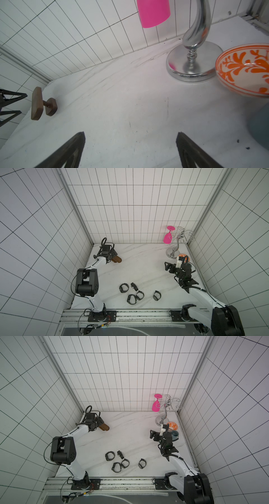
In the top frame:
1. The curvy chrome rack at <193, 63> right of the gripper? (yes/no)
Yes
2. How far up or down in the gripper frame must the TCP shift to be aligned with the curvy chrome rack at <193, 63> in mm? Don't use digits.
Up: fifteen millimetres
3. How far is it, along the gripper's heading, from the fingertips to the curvy chrome rack at <193, 63> in mm? Don't use digits.
Two hundred four millimetres
